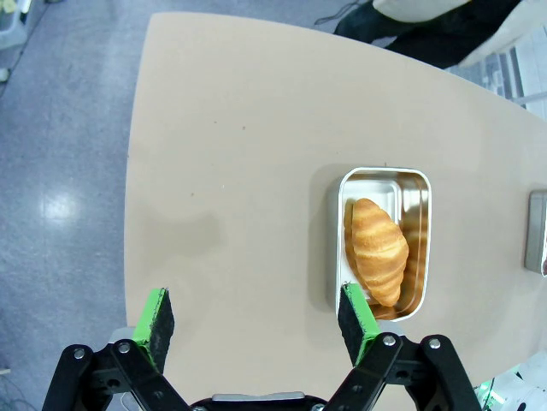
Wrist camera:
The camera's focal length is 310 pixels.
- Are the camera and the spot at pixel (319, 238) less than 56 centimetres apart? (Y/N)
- Y
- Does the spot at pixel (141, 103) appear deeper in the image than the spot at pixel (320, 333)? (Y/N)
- N
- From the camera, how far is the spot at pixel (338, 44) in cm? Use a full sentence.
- From the look of it, the spot at pixel (338, 44) is 36.3 centimetres from the camera.
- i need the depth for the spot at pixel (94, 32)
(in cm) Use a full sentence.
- From the viewpoint of this photo, the spot at pixel (94, 32) is 101.6 centimetres away.
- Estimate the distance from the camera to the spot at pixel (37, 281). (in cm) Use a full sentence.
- Seen from the camera, the spot at pixel (37, 281) lies at a depth of 102.9 centimetres.
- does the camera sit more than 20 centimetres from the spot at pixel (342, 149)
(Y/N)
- Y
